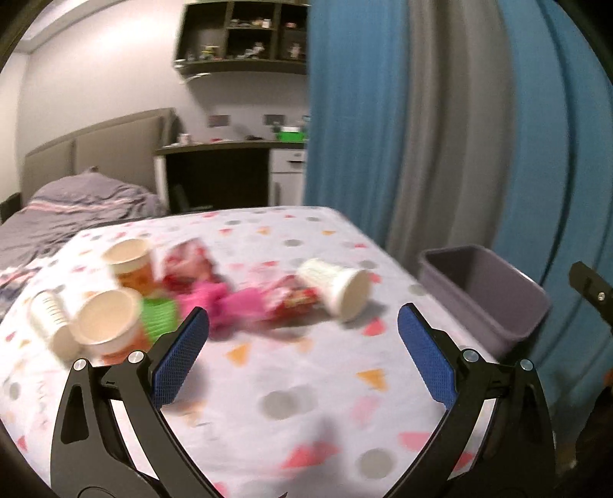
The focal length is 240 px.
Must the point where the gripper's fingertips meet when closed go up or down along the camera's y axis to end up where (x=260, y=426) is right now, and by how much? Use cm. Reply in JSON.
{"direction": "down", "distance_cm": 11.7}

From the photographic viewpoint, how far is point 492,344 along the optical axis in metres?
0.203

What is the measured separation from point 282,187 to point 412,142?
102.5cm

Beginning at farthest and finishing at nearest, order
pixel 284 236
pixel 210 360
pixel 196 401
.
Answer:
pixel 284 236
pixel 210 360
pixel 196 401

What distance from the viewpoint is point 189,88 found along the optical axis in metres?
1.393

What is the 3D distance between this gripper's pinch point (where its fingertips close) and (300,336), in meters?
0.138

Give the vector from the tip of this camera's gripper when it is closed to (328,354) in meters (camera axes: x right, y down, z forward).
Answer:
(0.027, 0.083, 0.098)

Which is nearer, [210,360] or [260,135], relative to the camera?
[210,360]

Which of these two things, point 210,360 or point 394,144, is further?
point 394,144

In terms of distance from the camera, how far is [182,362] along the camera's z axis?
7.6 cm

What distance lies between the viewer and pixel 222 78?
4.742ft

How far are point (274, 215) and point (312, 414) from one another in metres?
0.496

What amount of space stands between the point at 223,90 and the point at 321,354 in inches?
77.58

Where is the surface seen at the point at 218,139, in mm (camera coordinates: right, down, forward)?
(-692, -854, 1681)

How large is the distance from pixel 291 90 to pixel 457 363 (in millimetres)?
2081

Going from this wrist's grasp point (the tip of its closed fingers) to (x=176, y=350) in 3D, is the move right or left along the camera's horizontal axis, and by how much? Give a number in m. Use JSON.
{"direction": "left", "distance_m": 0.048}

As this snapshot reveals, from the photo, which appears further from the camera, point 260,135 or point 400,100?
point 260,135

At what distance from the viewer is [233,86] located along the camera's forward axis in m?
1.507

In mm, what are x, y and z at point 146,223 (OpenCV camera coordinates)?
(-410, -55, 511)

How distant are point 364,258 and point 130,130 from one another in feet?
5.999

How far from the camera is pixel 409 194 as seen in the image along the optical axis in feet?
1.765

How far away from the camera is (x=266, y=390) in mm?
183

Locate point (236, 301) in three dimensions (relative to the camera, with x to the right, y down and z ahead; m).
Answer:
(-0.068, 0.057, 0.225)

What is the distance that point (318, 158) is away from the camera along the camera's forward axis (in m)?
1.186

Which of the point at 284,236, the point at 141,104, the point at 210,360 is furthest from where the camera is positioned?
the point at 141,104

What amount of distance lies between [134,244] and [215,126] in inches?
68.29

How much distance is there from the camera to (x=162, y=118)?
4.342 ft
